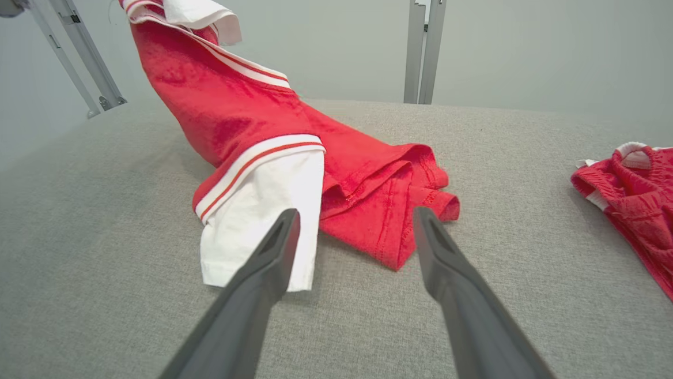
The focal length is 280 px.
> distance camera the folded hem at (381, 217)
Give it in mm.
232
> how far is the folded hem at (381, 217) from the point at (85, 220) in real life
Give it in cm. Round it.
31
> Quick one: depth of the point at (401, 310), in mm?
197
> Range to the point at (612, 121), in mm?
388
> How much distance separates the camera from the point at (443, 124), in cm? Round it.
39
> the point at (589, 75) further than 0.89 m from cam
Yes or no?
no
